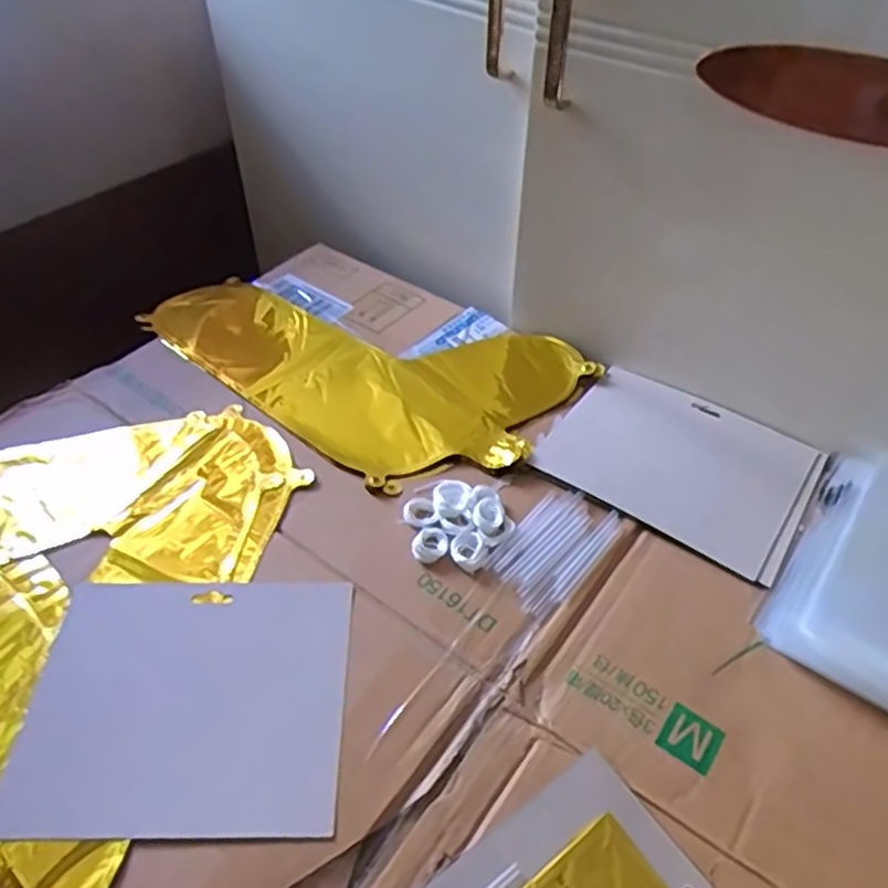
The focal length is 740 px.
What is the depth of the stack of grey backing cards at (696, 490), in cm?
60.8
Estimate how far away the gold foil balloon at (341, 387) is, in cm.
70.9
